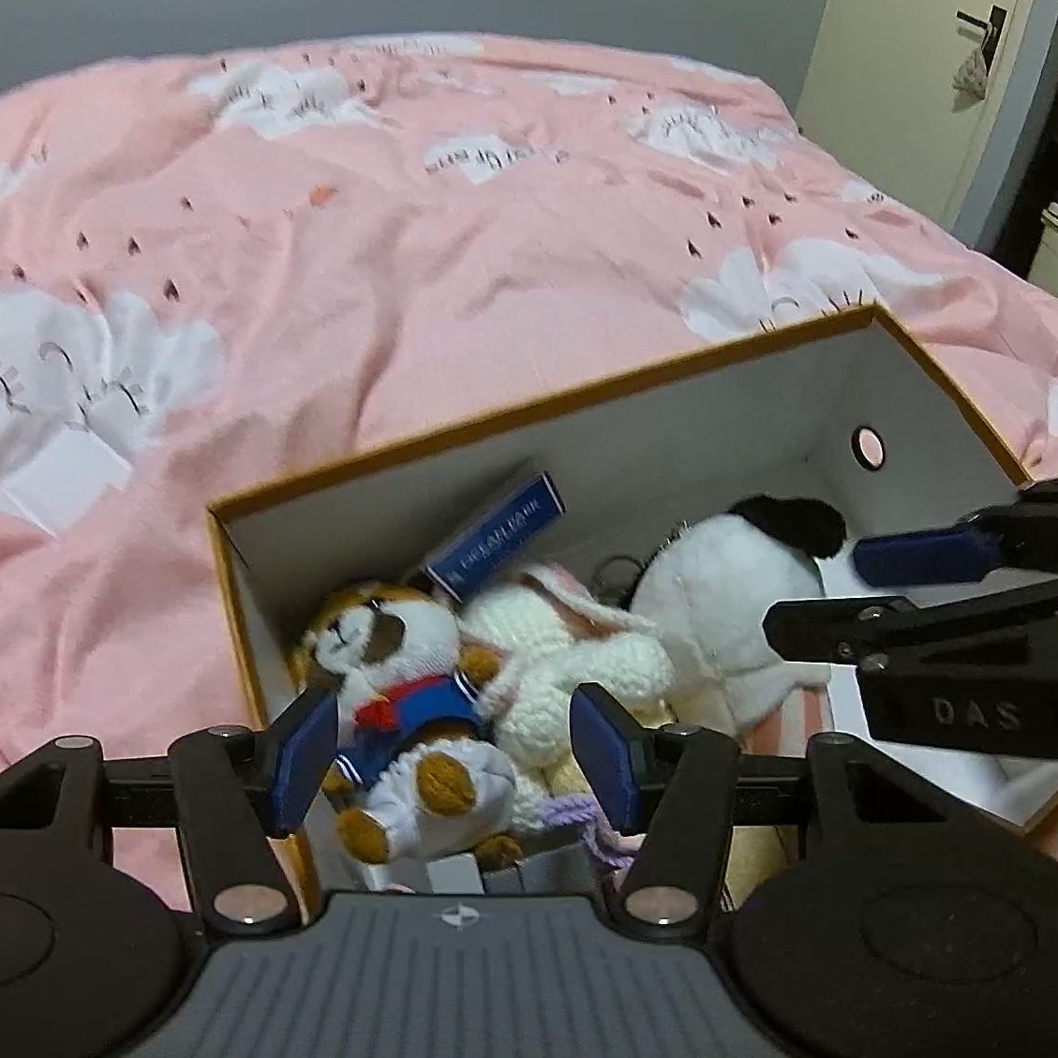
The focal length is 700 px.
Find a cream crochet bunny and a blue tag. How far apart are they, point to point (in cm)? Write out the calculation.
Cream crochet bunny: at (577, 659), depth ≈ 23.5 cm
Blue tag: at (498, 546), depth ≈ 28.5 cm
Gap in the image plane ≈ 4.5 cm
Depth gap = 28.5 - 23.5 = 5.0 cm
Total distance = √(gap in the image plane² + depth gap²) = √(4.5² + 5.0²) = 6.7 cm
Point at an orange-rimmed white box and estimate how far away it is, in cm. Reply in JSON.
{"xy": [549, 420], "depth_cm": 25.3}
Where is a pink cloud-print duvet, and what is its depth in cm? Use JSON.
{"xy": [268, 284], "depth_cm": 40.8}
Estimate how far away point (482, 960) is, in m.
0.06
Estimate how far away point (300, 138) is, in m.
0.66
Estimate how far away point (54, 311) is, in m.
0.38
